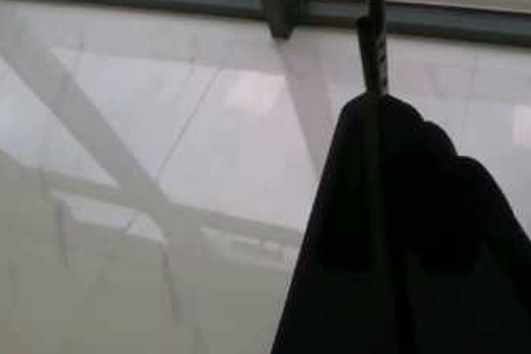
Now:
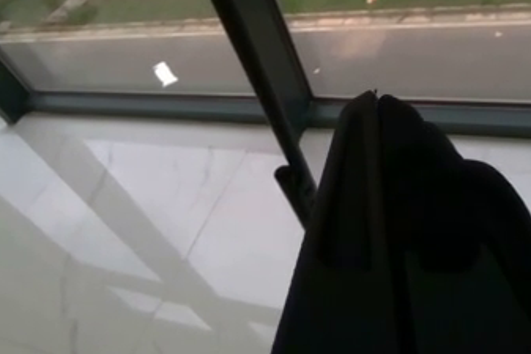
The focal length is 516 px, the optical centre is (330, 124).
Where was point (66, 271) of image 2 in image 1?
[49, 150]
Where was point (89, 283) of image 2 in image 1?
[77, 162]
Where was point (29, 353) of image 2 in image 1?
[17, 227]
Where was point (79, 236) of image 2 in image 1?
[58, 118]
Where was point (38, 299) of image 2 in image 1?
[19, 177]
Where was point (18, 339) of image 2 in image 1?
[1, 214]
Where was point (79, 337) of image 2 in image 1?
[74, 211]
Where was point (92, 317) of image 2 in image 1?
[85, 192]
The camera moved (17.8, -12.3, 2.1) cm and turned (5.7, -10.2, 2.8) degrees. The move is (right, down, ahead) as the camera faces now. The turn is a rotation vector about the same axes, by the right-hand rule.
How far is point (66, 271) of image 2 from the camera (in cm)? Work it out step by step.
In image 1: (49, 150)
Lens distortion: small
With the camera's turn undone = (49, 150) rotated by (-5.7, 10.2, -2.8) degrees = (159, 209)
Parallax in x = 159 - 66 = 93 px
Pixels from centre = 159 - 330 = -171 px
Depth = (focal length * move right - pixels from centre * move ahead) / parallax = (516 * 17.8 - (-171) * 2.1) / 93 = (9184.8 - (-359.1)) / 93 = 9543.9 / 93 = 102.6 cm
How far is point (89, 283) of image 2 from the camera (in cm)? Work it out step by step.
In image 1: (77, 162)
Lens distortion: small
With the camera's turn undone = (77, 162) rotated by (-5.7, 10.2, -2.8) degrees = (184, 220)
Parallax in x = 184 - 89 = 95 px
Pixels from centre = 184 - 330 = -146 px
Depth = (focal length * move right - pixels from centre * move ahead) / parallax = (516 * 17.8 - (-146) * 2.1) / 95 = (9184.8 - (-306.6)) / 95 = 9491.4 / 95 = 99.9 cm
